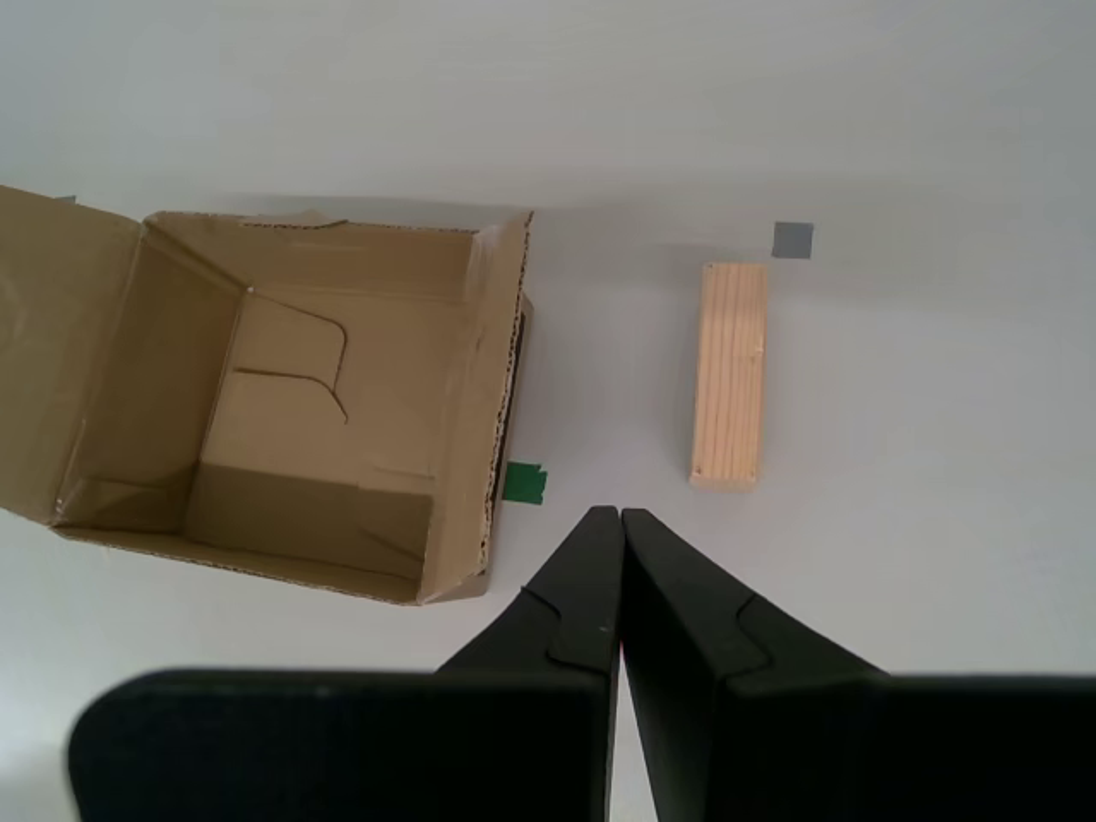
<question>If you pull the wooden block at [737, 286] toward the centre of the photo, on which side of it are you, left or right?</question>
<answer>left</answer>
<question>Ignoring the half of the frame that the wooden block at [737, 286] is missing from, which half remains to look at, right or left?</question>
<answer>right</answer>
